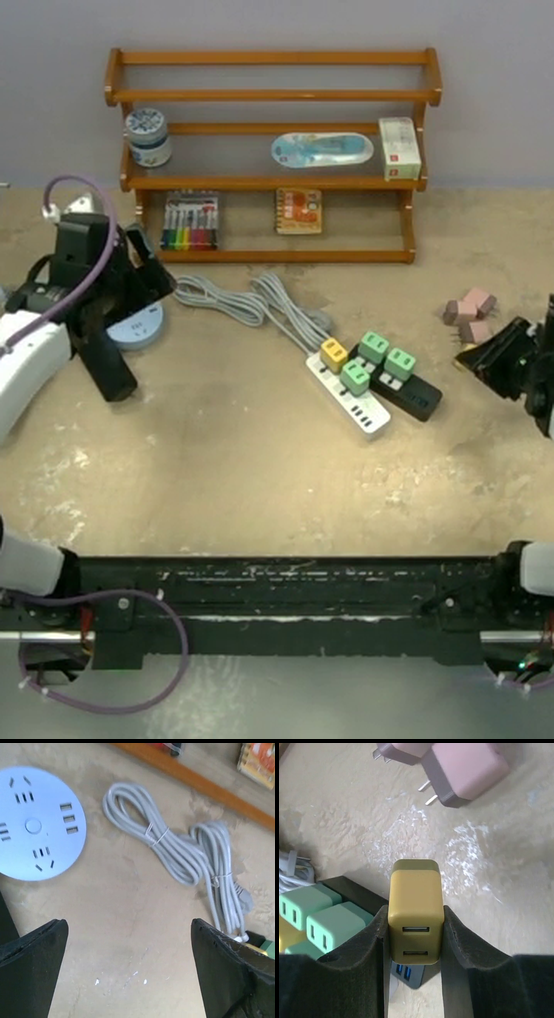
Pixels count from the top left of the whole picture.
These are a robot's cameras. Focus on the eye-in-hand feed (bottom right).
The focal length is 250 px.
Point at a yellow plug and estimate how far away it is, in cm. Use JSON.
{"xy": [415, 909], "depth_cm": 11.1}
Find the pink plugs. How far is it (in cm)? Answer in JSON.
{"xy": [461, 769], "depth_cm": 15.4}
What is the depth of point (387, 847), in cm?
24.3
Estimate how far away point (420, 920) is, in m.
0.111
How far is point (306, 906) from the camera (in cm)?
22.0
